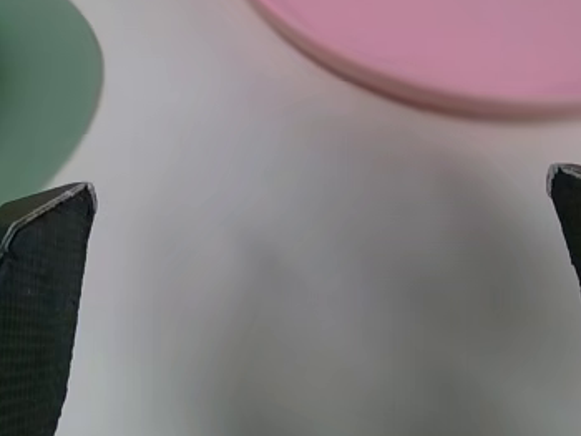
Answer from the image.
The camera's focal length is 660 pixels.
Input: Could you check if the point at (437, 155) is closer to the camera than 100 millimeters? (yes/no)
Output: No
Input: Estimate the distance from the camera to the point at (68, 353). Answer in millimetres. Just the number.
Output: 88
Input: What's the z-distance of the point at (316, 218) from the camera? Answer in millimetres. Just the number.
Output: 194
